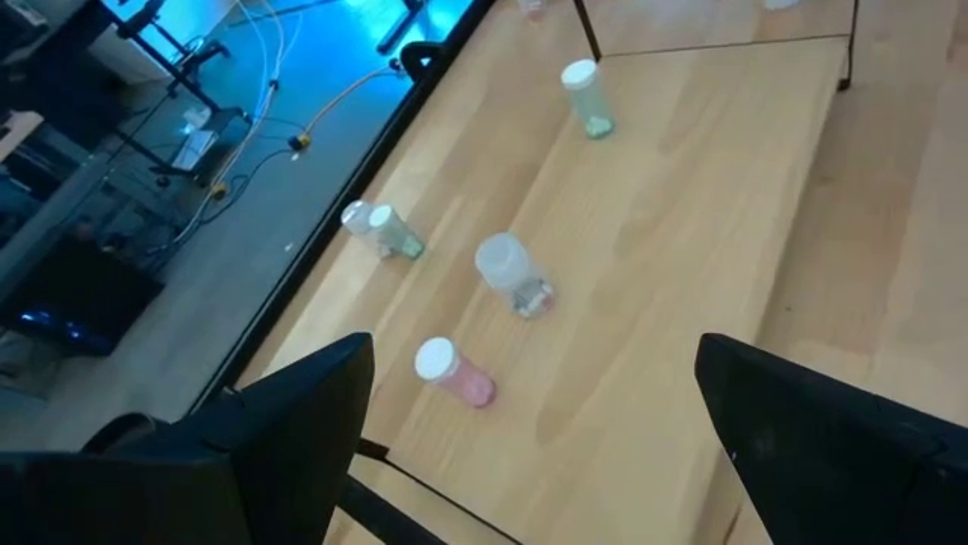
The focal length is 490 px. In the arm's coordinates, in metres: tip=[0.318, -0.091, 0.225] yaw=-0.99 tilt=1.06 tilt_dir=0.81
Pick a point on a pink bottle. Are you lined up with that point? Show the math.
Pink bottle: pixel (442, 364)
Spot straight below the gripper: (652, 531)
Gap right in the picture ≈ -0.094 m
Gap up in the picture ≈ 0.086 m
Picture right, in the arm's axes = (cos(yaw), sin(yaw)) = (cos(-0.99), sin(-0.99)) = (0.549, -0.836)
Picture up, in the arm's axes = (-sin(yaw), cos(yaw)) = (0.836, 0.549)
Move = gap right * picture right + gap up * picture up = -0.094 * (0.549, -0.836) + 0.086 * (0.836, 0.549) = (0.020, 0.126) m
New position = tip + move = (0.318, -0.091) + (0.020, 0.126) = (0.338, 0.035) m
Length of the move = sqrt(0.020^2 + 0.126^2) = 0.128 m
Lined up (within 0.02 m)? 0.128 >= 0.02, so no
